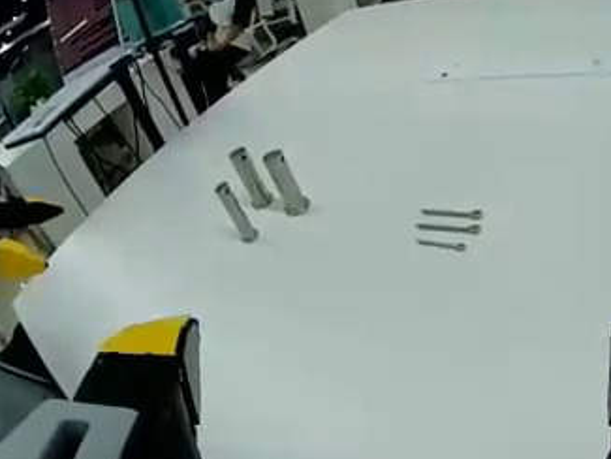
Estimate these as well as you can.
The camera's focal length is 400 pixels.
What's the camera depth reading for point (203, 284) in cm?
Approx. 36.4 cm.

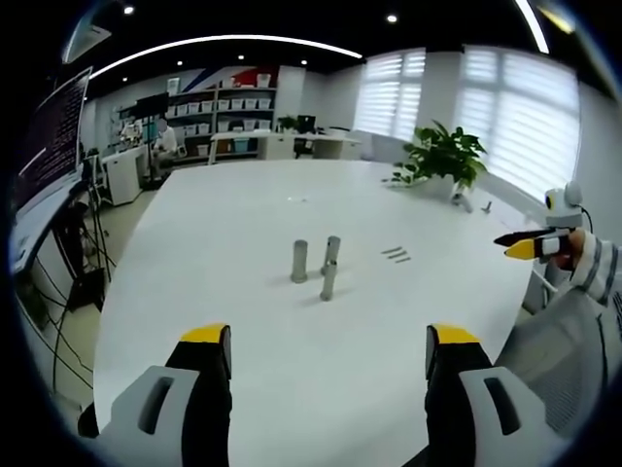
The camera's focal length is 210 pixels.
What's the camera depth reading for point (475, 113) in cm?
Approx. 169.5 cm.

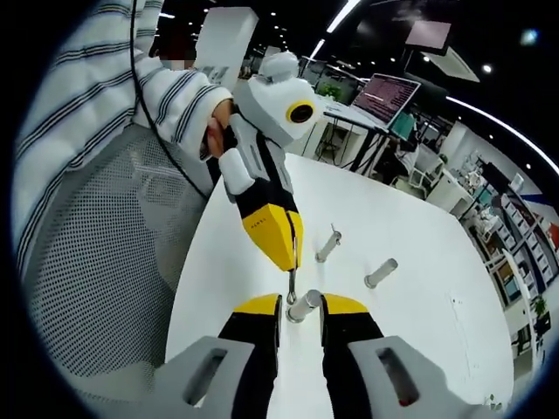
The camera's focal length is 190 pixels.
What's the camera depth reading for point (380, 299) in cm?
Approx. 26.3 cm.

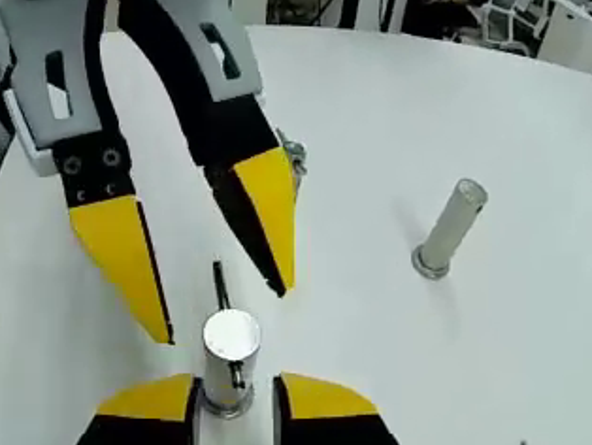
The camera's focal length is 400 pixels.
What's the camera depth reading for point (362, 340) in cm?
Approx. 20.6 cm.

